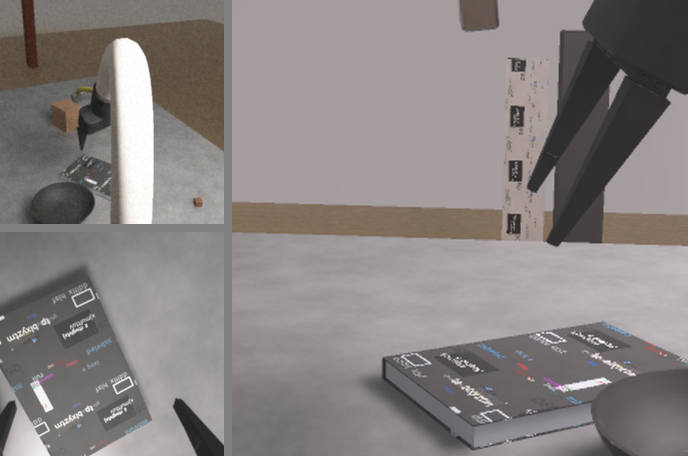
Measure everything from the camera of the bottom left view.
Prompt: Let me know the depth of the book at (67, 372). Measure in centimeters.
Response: 21.8 cm

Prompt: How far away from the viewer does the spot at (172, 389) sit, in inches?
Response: 11.0 in

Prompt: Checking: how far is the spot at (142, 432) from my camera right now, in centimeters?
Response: 26.9 cm

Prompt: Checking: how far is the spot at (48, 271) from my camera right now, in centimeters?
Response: 22.0 cm

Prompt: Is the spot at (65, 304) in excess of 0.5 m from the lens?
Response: no

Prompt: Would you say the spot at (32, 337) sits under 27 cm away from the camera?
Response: yes

